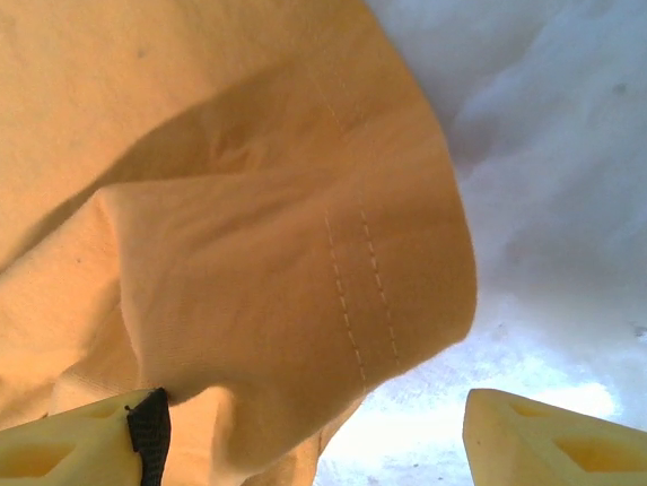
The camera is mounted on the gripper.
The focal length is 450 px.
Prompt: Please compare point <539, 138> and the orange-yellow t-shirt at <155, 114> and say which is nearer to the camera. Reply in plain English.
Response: That would be point <539, 138>.

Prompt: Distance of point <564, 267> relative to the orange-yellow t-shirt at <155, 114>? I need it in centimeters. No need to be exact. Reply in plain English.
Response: Approximately 13 cm.

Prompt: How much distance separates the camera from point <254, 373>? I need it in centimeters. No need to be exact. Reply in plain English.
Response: Looks like 9 cm.

